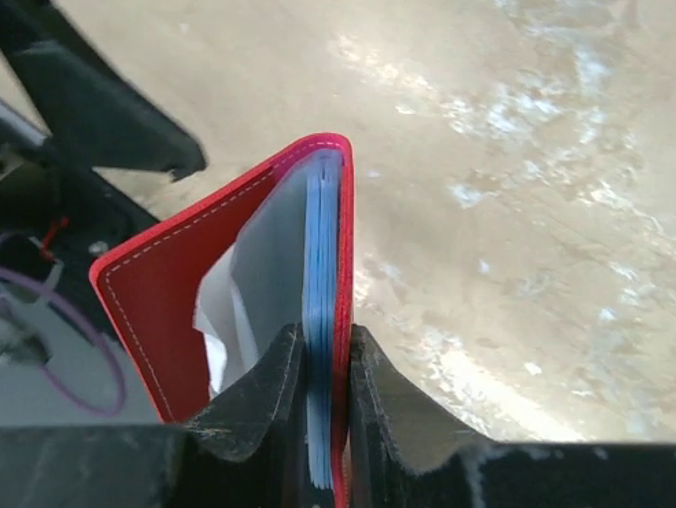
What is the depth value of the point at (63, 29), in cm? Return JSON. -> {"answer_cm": 19.7}
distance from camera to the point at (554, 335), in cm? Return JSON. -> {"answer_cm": 32.9}
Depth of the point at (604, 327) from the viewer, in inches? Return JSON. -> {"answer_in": 12.5}
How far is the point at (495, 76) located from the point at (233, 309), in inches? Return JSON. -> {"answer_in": 9.9}
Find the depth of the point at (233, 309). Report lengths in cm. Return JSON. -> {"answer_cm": 16.5}
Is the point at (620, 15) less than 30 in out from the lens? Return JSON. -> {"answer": true}
